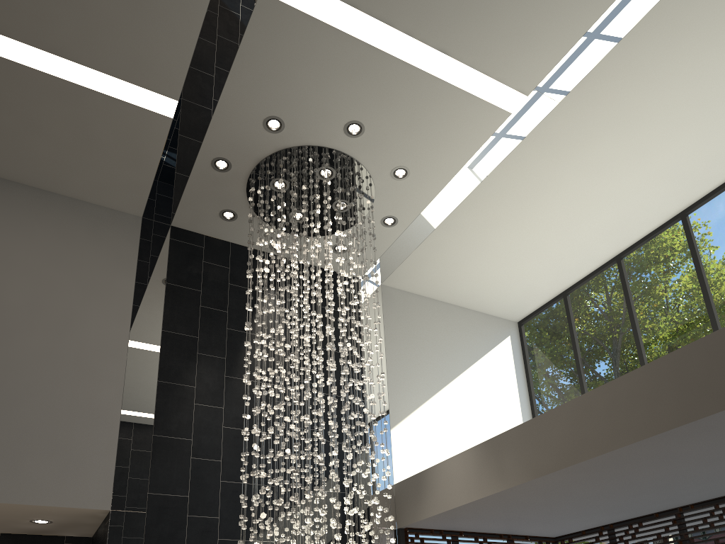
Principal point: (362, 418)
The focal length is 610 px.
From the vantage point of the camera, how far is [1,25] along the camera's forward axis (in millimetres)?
4473

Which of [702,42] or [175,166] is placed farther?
[175,166]

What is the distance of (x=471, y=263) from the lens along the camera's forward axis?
24.5 ft

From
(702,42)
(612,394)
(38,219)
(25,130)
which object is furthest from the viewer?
(38,219)

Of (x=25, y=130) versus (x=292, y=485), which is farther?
(x=25, y=130)

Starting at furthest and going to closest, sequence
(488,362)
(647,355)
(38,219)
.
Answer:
(488,362) → (647,355) → (38,219)

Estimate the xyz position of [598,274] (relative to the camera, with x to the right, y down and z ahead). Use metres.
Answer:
(2.97, -1.82, 7.69)

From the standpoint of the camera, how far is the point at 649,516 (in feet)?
21.5

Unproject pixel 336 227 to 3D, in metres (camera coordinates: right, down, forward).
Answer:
(-0.27, -1.97, 6.26)

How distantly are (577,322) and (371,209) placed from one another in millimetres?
3177

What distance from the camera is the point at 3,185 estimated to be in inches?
229

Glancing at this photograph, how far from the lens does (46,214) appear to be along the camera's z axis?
19.5 ft

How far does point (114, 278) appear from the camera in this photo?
6059 millimetres

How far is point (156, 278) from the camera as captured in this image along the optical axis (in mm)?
6281

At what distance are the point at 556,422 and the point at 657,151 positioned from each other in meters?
3.11

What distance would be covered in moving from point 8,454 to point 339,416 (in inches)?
126

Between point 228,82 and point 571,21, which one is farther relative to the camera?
point 228,82

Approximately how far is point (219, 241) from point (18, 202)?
6.43 ft

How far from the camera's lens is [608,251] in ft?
24.1

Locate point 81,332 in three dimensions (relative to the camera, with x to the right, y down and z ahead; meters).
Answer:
(-2.63, -0.81, 5.72)

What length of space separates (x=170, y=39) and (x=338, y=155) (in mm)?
1714

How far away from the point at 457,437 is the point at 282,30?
15.3 ft

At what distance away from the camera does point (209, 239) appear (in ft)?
22.2
